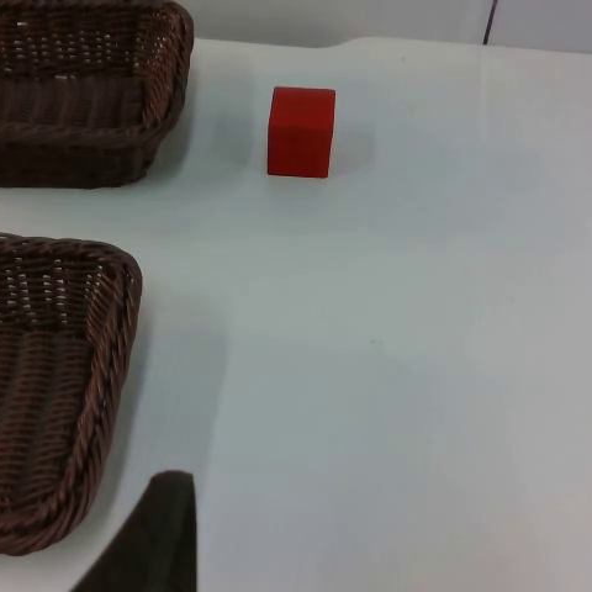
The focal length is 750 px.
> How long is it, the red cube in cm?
Looks like 6.9 cm.
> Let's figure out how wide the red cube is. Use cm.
Approximately 4.8 cm.
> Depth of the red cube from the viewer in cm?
Around 56.3 cm.
